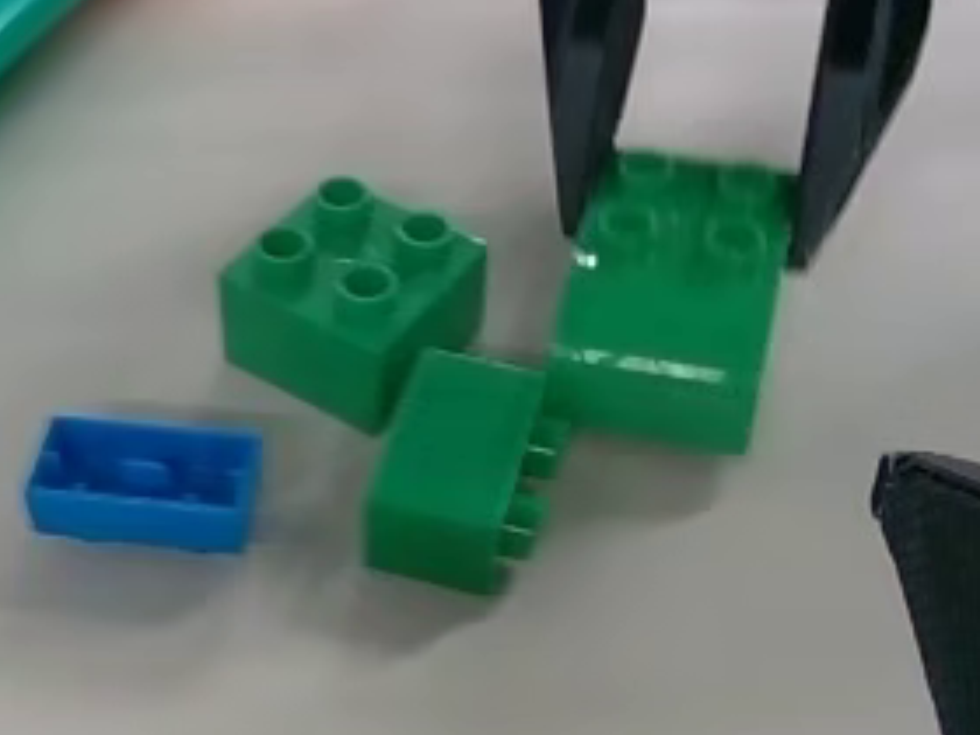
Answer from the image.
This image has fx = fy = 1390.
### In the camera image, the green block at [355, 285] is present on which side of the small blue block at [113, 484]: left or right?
right

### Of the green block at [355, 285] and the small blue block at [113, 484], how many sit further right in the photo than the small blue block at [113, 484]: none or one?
one

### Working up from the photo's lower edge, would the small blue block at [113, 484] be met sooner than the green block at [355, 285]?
yes

